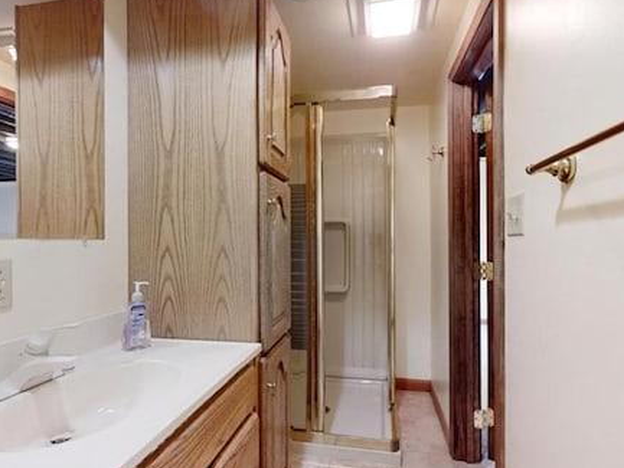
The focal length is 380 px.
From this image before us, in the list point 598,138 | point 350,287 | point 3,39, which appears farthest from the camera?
point 350,287

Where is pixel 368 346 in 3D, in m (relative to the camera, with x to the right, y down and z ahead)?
(0.40, 0.81, 2.74)

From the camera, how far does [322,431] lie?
206 centimetres

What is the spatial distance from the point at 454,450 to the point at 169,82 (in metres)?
2.13

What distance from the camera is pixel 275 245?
4.93 feet

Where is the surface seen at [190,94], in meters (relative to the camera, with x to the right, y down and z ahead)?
(-0.43, -0.50, 1.37)

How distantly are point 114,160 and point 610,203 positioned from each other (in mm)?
1408

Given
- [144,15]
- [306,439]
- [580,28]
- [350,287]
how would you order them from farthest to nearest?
1. [350,287]
2. [306,439]
3. [144,15]
4. [580,28]

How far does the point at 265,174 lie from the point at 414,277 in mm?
1818

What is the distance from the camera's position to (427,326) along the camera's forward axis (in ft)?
9.40

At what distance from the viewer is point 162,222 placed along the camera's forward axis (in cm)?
138

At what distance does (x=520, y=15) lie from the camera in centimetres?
112

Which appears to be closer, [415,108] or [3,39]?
[3,39]

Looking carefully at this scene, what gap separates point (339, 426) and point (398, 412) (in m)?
0.51

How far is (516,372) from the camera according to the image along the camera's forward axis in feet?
3.73

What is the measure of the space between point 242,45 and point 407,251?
6.44 ft

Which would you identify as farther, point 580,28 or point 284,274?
point 284,274

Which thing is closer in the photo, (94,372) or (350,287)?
(94,372)

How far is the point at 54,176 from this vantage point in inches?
46.0

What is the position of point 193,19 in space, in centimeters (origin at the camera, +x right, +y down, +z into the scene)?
(-42, -76, 137)

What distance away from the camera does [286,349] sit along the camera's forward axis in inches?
64.1

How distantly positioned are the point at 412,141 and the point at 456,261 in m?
1.27

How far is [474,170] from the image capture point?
1.92 m
